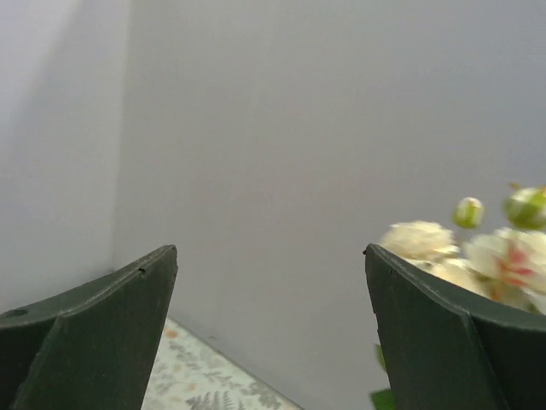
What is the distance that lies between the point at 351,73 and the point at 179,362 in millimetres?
693

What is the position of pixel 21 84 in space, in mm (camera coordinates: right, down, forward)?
(-496, -244, 653)

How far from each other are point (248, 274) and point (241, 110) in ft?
1.15

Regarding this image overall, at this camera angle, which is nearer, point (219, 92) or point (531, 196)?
point (531, 196)

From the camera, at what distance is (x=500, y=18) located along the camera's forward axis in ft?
1.47

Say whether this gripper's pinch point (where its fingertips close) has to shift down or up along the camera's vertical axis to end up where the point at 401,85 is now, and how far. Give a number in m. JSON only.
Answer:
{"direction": "up", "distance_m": 0.212}

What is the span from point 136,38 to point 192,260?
1.796 feet

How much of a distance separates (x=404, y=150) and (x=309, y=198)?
0.625 ft

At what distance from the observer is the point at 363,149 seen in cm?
57.3

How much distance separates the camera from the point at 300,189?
25.44 inches

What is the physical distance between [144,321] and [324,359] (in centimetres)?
64.9

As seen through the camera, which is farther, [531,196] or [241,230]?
[241,230]

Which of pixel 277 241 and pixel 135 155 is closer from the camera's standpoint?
pixel 277 241

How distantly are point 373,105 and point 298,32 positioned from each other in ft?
0.62

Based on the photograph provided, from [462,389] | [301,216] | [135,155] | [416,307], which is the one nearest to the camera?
[462,389]

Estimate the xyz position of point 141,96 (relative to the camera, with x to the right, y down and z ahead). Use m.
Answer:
(-0.323, -0.273, 0.814)

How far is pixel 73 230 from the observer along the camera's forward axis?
861 mm

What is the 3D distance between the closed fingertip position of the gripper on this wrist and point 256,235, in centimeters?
56.9

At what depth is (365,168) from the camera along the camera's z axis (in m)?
0.58

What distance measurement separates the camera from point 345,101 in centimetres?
57.2

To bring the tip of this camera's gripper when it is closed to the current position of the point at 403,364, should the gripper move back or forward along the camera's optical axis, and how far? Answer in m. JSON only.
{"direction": "back", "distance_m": 0.044}

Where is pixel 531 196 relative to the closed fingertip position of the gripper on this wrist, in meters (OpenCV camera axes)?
(0.161, -0.027, 0.056)

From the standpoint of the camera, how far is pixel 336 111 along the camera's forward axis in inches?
22.95

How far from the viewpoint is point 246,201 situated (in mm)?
714

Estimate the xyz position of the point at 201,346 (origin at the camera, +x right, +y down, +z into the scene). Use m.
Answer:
(-0.174, 0.334, 0.812)

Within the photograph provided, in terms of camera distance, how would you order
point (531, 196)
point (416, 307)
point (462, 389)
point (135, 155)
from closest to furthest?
point (462, 389)
point (416, 307)
point (531, 196)
point (135, 155)

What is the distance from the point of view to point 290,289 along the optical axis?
696mm
